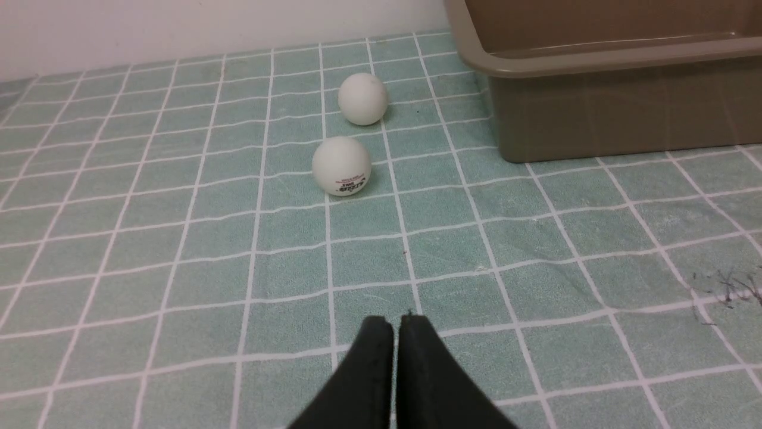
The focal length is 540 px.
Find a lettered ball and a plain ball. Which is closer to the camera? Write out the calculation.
Lettered ball: at (341, 165), depth ≈ 34.5 cm
Plain ball: at (362, 99), depth ≈ 41.0 cm
Compare the depths: 34.5 < 41.0
Closer: lettered ball
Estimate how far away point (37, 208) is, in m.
0.369
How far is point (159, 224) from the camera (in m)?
0.350
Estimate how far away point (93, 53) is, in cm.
52.4
